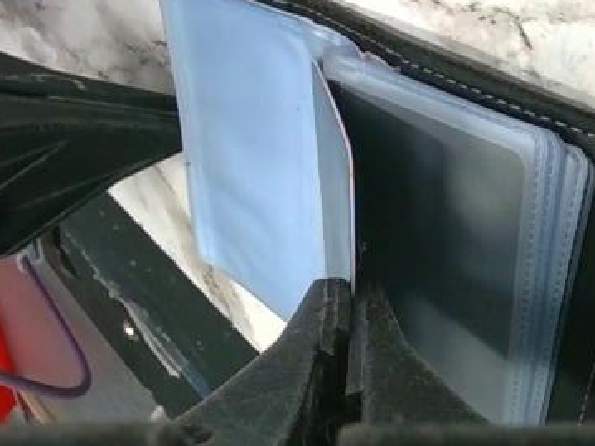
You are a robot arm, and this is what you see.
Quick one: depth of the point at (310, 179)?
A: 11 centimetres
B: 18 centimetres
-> B
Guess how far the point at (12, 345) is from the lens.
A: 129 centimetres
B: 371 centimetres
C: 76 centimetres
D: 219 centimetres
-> C
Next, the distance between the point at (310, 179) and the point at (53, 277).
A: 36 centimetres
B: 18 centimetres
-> A
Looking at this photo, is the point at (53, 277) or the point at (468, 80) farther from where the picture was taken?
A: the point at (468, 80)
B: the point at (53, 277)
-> B
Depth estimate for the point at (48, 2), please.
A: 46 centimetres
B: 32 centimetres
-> B
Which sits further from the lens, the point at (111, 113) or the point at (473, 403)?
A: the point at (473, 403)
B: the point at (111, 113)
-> B
